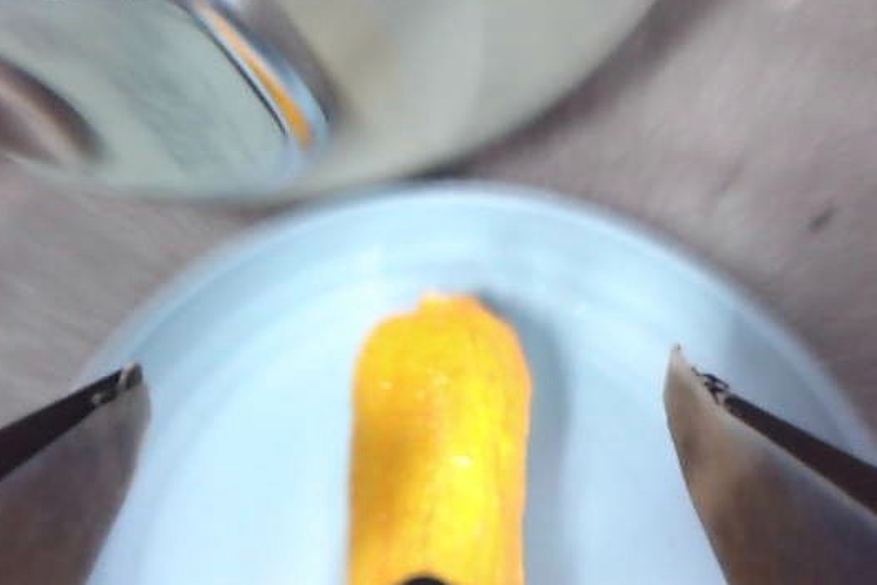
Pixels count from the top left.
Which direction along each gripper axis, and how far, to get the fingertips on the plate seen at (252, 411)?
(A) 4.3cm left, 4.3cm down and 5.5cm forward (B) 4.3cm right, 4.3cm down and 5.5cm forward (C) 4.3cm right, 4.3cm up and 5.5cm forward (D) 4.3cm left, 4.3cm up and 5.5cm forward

(A)

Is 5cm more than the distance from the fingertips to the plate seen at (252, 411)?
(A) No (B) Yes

(A)

